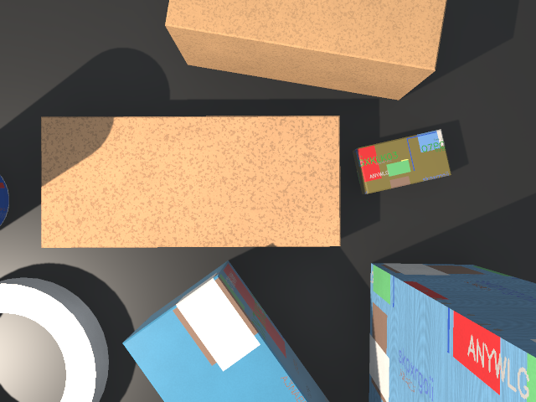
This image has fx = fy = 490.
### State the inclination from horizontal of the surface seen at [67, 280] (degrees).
0 degrees

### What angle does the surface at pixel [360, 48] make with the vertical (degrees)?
90 degrees

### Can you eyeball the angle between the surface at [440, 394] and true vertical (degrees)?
0 degrees

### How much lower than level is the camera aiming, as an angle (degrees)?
90 degrees

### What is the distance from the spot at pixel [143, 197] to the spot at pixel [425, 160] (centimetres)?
17 cm

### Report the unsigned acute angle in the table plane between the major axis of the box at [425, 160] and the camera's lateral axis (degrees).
13 degrees

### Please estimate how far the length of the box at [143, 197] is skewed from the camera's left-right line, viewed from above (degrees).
0 degrees

